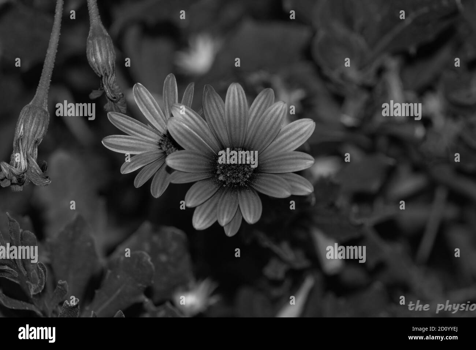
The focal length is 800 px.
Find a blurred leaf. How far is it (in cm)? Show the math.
Location: (78, 190)
Endpoints: (56, 150), (99, 253)
Apparent size = √((99 − 56)² + (253 − 150)²) = 112 px
True size ≈ 5.4 cm
Distance from the camera = focal length × true size ÷ apparent size = 800 × 5.4 ÷ 112 = 38.6 cm
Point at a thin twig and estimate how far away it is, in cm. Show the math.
Location: (432, 224)
Endpoints: (420, 263), (444, 186)
Apparent size = √((444 − 420)² + (263 − 186)²) = 81 px
True size ≈ 4.1 cm
Distance from the camera = focal length × true size ÷ apparent size = 800 × 4.1 ÷ 81 = 40.5 cm
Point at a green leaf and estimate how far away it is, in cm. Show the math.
Location: (74, 256)
Endpoints: (73, 220), (76, 296)
Apparent size = √((76 − 73)² + (296 − 220)²) = 76 px
True size ≈ 3.3 cm
Distance from the camera = focal length × true size ÷ apparent size = 800 × 3.3 ÷ 76 = 34.7 cm
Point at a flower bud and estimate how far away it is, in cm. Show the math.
Location: (104, 66)
Endpoints: (93, 20), (115, 111)
Apparent size = √((115 − 93)² + (111 − 20)²) = 94 px
True size ≈ 3.4 cm
Distance from the camera = focal length × true size ÷ apparent size = 800 × 3.4 ÷ 94 = 28.9 cm
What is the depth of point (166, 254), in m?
0.35
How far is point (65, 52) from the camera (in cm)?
40.1
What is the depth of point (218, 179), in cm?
27.8
